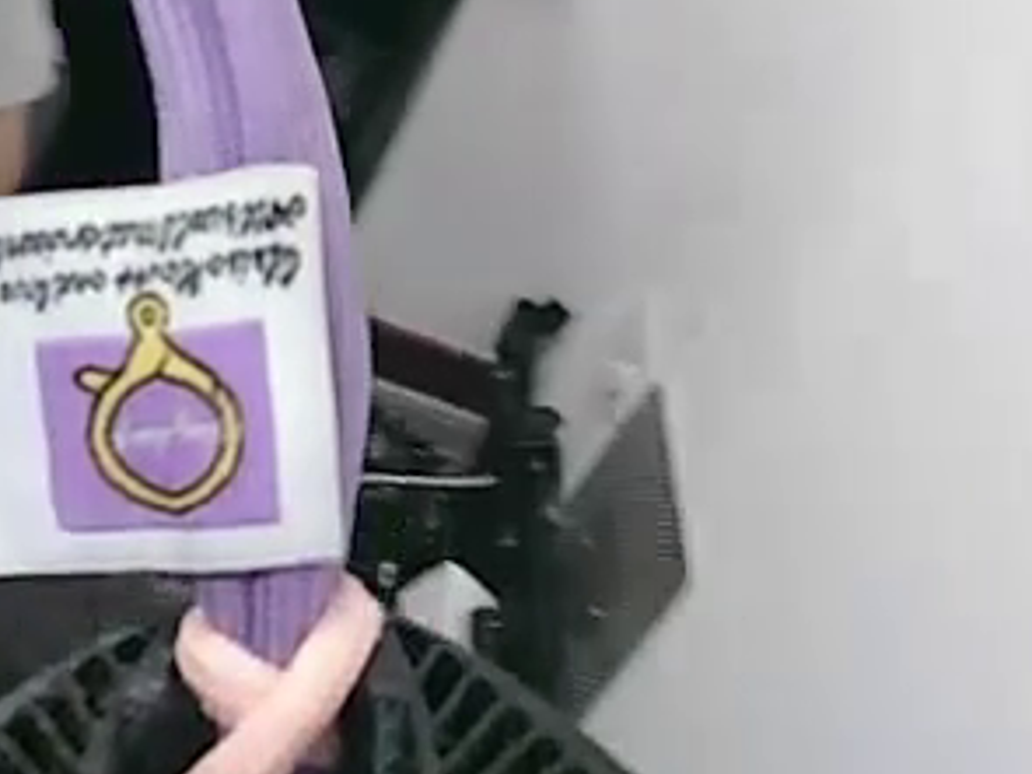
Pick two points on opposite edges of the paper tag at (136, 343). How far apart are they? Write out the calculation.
True span ≈ 2.9 cm
Edge pixels: (124, 192), (155, 569)
Apparent span = sqrt((155 - 124)^2 + (569 - 192)^2) = 378 px
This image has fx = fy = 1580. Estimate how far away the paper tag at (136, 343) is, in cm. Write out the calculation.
Depth = focal length * true span / apparent span = 1580 * 2.9 / 378 = 12.1 cm
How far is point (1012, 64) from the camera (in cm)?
83.1
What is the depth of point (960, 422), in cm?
81.7
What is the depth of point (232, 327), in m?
0.12
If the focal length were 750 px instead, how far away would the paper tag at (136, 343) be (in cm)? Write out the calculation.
Depth = focal length * true span / apparent span = 750 * 2.9 / 378 = 5.8 cm
